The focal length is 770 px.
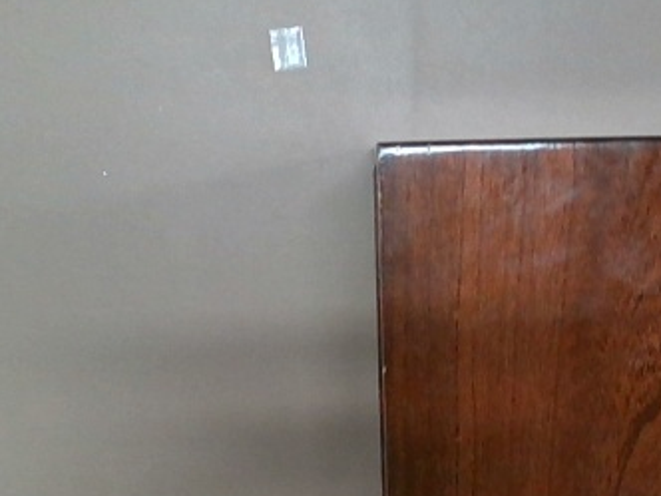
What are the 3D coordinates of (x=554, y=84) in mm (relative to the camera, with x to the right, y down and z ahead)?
(168, -122, 573)

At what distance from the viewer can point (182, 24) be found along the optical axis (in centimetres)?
57.8

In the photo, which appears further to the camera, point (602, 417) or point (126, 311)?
point (126, 311)

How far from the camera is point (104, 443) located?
2.014 ft

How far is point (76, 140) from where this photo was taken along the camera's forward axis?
1.934 ft

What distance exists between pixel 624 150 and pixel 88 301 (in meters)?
0.412

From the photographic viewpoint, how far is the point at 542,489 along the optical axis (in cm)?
39.0

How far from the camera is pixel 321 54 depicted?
576 mm

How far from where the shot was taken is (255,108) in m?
0.582

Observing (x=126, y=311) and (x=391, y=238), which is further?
(x=126, y=311)

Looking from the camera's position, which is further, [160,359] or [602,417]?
[160,359]

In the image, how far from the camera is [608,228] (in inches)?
14.75

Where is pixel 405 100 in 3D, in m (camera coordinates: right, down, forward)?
(0.056, -0.110, 0.578)

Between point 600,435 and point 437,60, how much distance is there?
1.005 ft

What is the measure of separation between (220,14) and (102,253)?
0.655ft

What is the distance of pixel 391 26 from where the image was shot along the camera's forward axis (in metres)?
0.573

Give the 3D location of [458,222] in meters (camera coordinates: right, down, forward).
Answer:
(0.063, -0.013, 0.376)

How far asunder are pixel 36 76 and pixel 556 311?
420mm

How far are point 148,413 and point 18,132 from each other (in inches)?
9.23

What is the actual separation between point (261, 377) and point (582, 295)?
0.977 feet

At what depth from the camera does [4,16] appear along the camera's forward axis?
0.581 metres
